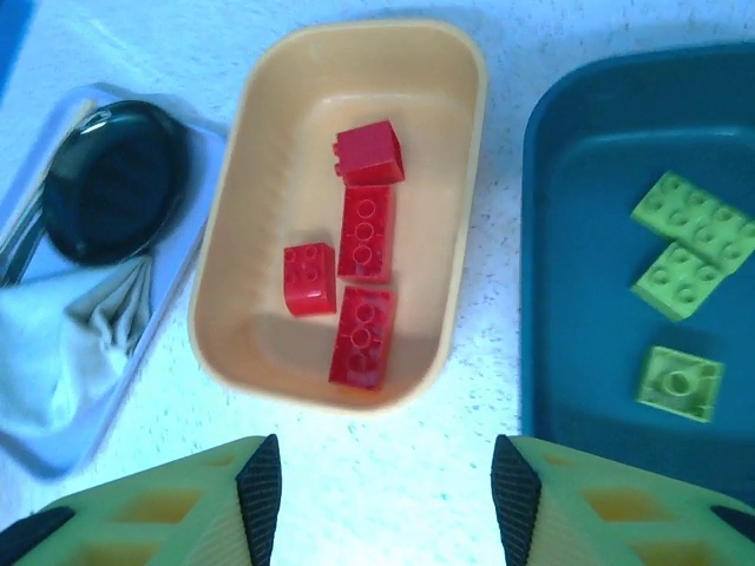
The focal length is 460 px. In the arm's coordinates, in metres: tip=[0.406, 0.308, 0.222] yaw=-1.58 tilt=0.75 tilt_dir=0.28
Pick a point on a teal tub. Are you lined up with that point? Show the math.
Teal tub: pixel (566, 212)
Where the gripper would land, going straight down: (470, 422)
Gap right in the image ~ 0.070 m
Gap up in the image ~ 0.131 m
Image right, in the arm's axes = (cos(yaw), sin(yaw)) = (cos(-1.58), sin(-1.58)) = (-0.009, -1.000)
Image up, in the arm's axes = (-sin(yaw), cos(yaw)) = (1.000, -0.009)
Move = gap right * image right + gap up * image up = 0.070 * (-0.009, -1.000) + 0.131 * (1.000, -0.009) = (0.130, -0.071) m
New position = tip + move = (0.406, 0.308) + (0.130, -0.071) = (0.536, 0.237) m
Distance to move = sqrt(0.130**2 + (-0.071)**2) = 0.148 m
Lined up (within 0.02 m)? 0.148 >= 0.02, so no
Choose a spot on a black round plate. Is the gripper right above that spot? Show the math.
Black round plate: pixel (112, 177)
Where the gripper would land, going straight down: (470, 422)
Gap right in the image ~ -0.289 m
Gap up in the image ~ 0.201 m
Image right, in the arm's axes = (cos(yaw), sin(yaw)) = (cos(-1.58), sin(-1.58)) = (-0.009, -1.000)
Image up, in the arm's axes = (-sin(yaw), cos(yaw)) = (1.000, -0.009)
Move = gap right * image right + gap up * image up = -0.289 * (-0.009, -1.000) + 0.201 * (1.000, -0.009) = (0.204, 0.287) m
New position = tip + move = (0.406, 0.308) + (0.204, 0.287) = (0.610, 0.595) m
Distance to move = sqrt(0.204**2 + 0.287**2) = 0.352 m
Lined up (within 0.02 m)? 0.352 >= 0.02, so no
